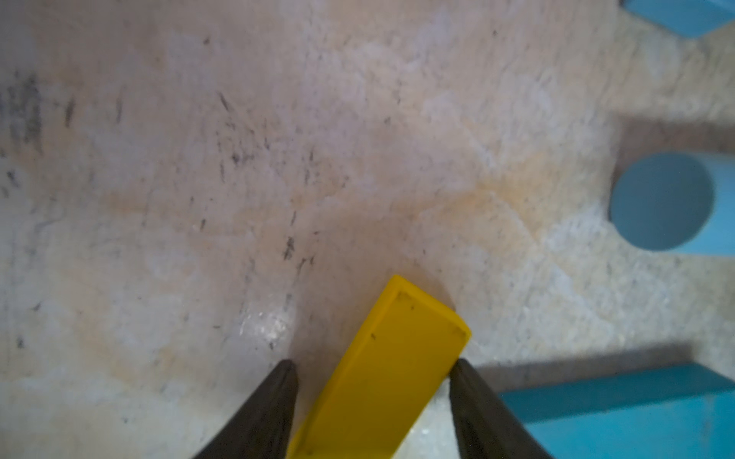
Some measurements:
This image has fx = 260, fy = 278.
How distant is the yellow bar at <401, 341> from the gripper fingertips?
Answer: around 20 mm
